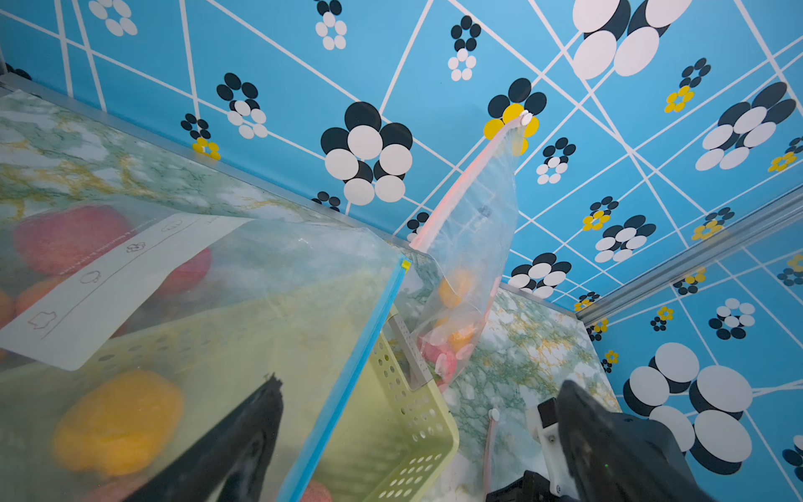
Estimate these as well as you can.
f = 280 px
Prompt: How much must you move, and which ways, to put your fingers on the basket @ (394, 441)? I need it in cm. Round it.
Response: Move 2 cm left, 27 cm down and 14 cm forward.

